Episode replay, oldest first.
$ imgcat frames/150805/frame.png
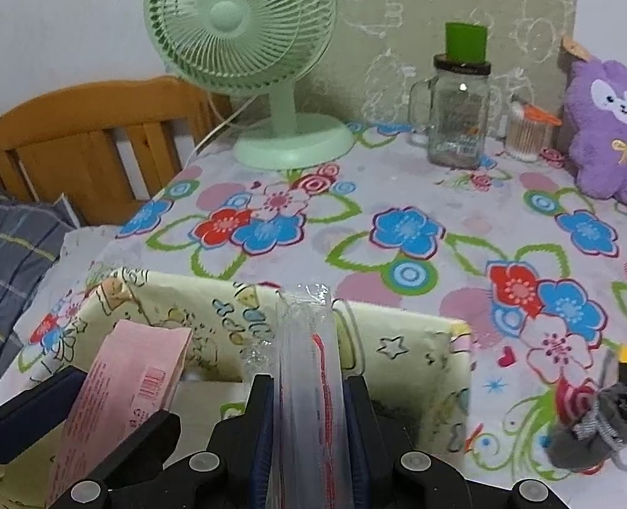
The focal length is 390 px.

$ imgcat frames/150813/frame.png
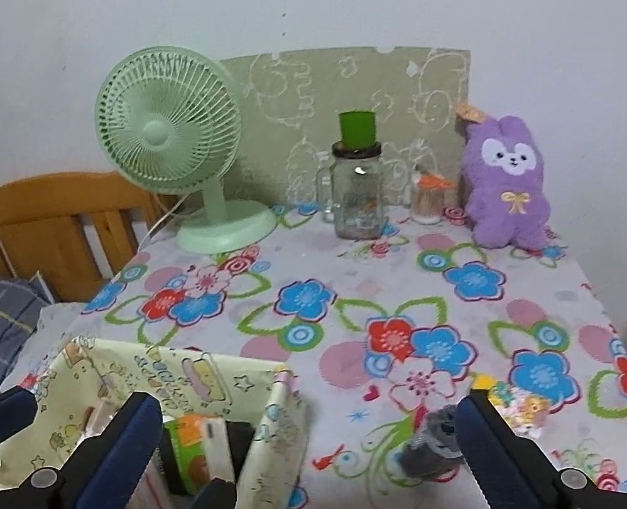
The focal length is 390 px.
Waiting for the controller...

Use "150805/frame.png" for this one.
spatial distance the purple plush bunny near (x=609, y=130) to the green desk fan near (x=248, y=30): 18 inches
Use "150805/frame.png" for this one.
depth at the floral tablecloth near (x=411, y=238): 14 inches
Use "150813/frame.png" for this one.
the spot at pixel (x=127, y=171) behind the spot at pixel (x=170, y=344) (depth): 4 inches
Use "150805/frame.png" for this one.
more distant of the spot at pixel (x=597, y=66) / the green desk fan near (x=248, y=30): the spot at pixel (x=597, y=66)
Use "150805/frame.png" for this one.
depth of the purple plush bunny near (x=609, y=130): 15 inches
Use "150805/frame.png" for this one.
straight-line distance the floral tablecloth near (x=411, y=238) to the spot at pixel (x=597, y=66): 16 inches
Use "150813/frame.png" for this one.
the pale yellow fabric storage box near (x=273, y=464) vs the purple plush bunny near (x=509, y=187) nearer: the pale yellow fabric storage box
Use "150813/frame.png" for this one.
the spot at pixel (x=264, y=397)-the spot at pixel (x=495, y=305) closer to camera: the spot at pixel (x=264, y=397)
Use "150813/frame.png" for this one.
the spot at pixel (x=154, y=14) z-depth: 23 inches
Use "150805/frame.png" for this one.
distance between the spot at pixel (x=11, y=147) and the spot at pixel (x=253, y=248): 37 inches
